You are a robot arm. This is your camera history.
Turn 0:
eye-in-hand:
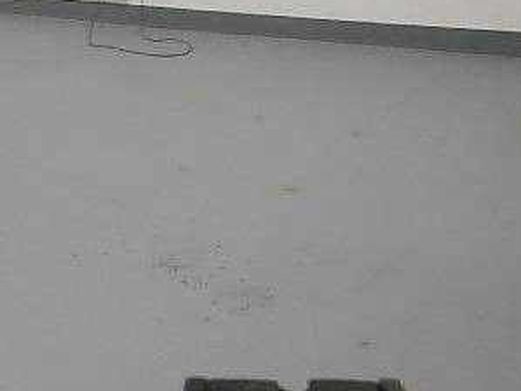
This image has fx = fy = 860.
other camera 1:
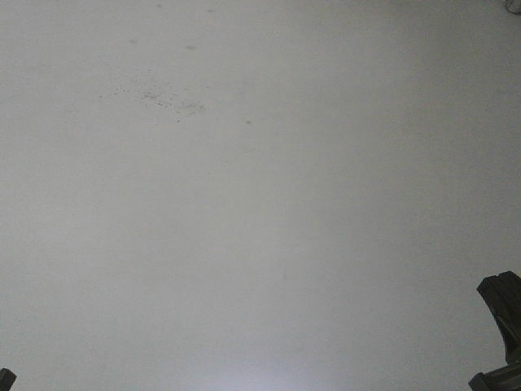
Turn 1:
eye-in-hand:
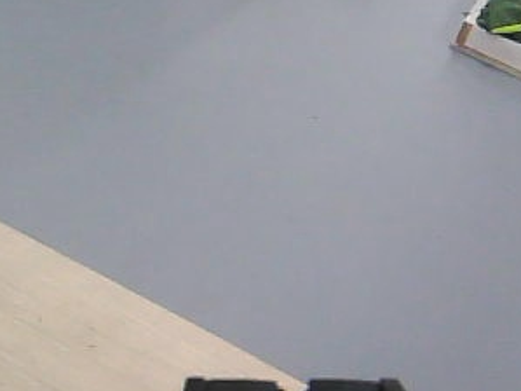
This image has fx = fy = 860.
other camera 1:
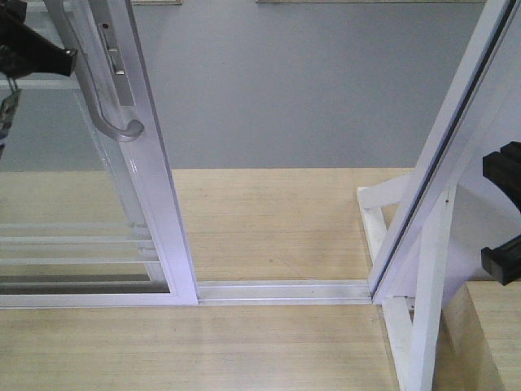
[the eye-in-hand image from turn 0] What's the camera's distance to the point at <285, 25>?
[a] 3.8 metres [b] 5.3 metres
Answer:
a
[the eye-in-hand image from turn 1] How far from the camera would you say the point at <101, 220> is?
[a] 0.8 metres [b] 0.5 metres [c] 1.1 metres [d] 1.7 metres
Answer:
d
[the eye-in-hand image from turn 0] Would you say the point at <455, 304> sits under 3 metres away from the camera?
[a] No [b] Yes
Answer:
b
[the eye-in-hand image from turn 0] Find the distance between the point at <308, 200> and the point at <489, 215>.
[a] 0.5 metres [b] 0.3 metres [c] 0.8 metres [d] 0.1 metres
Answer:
a
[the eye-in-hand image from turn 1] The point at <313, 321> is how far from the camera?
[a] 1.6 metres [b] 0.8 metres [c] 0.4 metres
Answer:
a
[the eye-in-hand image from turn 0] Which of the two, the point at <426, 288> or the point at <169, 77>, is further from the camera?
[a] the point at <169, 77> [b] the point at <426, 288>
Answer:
a
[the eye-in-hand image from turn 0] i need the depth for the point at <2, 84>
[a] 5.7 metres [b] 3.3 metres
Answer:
b
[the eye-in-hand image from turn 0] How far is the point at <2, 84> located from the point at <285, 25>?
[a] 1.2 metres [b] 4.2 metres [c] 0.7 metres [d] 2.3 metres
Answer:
a
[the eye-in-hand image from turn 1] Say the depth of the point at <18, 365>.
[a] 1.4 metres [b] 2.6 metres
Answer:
a
